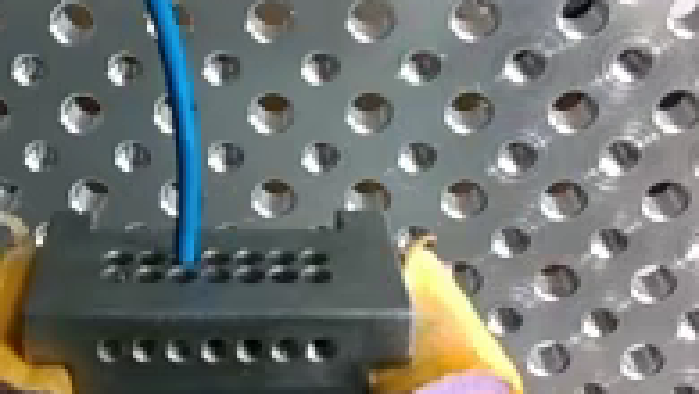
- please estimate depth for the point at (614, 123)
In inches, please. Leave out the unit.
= 9.0
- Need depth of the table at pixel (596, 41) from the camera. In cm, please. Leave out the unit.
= 21.9
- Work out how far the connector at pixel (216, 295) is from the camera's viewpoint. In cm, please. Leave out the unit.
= 11.6
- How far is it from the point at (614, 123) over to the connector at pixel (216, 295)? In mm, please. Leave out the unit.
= 133
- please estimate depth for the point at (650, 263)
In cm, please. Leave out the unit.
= 24.3
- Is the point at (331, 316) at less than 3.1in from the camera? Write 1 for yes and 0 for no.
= 0
